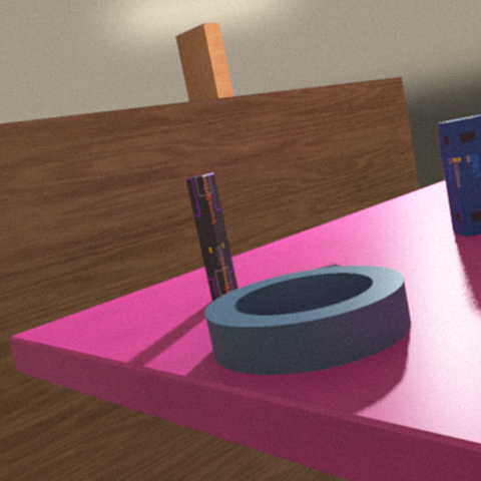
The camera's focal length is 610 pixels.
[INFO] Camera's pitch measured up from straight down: 82°
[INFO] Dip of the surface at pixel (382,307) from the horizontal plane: 90°
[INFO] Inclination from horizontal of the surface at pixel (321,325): 90°
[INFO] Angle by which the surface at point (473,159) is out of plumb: 0°
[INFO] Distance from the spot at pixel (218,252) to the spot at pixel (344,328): 179 millimeters
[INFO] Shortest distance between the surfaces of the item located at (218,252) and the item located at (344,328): 70 millimeters
